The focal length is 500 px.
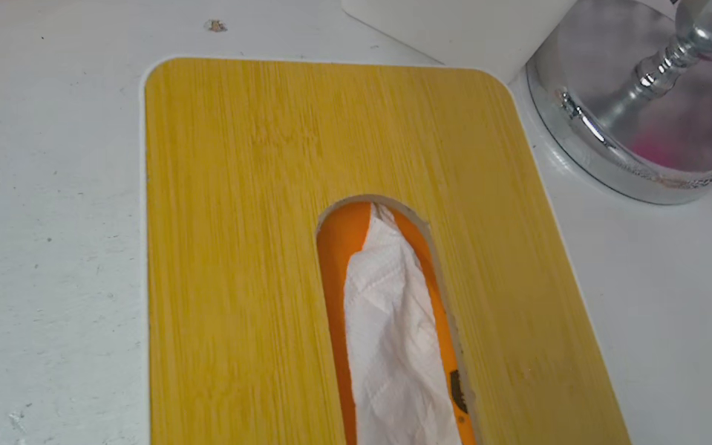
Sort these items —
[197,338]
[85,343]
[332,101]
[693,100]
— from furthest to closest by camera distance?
[693,100] > [85,343] > [332,101] > [197,338]

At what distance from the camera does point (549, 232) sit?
6.85 inches

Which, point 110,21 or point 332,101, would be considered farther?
point 110,21

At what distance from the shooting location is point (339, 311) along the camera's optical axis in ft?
0.474

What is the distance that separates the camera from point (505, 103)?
196 mm

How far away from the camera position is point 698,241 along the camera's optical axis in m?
0.340

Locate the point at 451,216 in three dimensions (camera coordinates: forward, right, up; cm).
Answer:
(16.6, 3.0, 0.2)

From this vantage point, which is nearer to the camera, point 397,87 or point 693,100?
point 397,87

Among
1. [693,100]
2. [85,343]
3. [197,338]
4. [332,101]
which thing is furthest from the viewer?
[693,100]

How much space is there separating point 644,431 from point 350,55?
0.820 feet

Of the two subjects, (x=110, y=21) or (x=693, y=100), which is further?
(x=693, y=100)

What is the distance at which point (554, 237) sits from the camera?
0.174m

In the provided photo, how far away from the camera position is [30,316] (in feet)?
0.633

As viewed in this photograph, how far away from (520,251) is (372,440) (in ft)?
0.250

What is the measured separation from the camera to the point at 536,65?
336mm

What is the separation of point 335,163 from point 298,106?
2.3cm

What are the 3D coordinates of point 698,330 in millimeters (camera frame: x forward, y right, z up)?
(311, 195, -58)

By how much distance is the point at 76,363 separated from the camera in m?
0.192

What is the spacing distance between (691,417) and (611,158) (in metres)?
0.138

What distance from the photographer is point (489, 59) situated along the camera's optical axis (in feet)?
1.011

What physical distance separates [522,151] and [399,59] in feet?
0.524

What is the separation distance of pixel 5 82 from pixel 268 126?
6.62 inches

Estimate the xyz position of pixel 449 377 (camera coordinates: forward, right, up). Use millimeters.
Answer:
(141, 25, -40)
